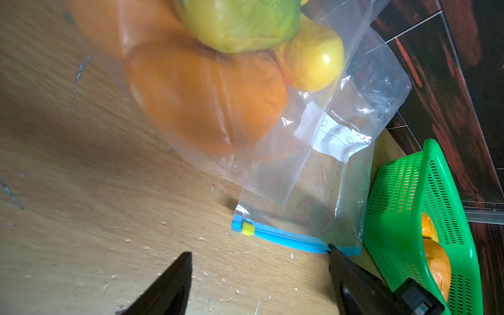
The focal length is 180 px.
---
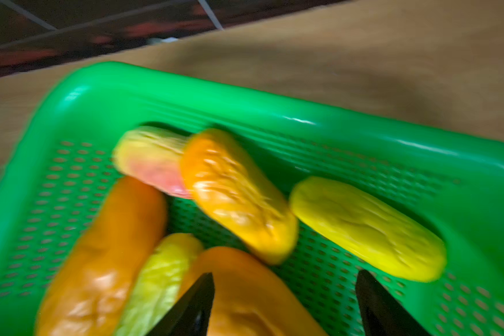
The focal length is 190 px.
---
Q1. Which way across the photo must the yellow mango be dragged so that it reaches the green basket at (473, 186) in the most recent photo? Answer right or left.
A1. right

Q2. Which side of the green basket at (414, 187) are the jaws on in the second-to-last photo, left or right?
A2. left

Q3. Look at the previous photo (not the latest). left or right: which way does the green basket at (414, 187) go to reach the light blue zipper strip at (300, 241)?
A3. left

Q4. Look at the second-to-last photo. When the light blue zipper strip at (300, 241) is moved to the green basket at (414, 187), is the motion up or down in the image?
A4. up

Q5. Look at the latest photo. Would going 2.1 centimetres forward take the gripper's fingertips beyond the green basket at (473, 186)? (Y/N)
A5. N

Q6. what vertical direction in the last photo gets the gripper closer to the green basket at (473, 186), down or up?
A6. up

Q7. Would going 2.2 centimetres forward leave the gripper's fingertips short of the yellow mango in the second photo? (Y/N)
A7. Y

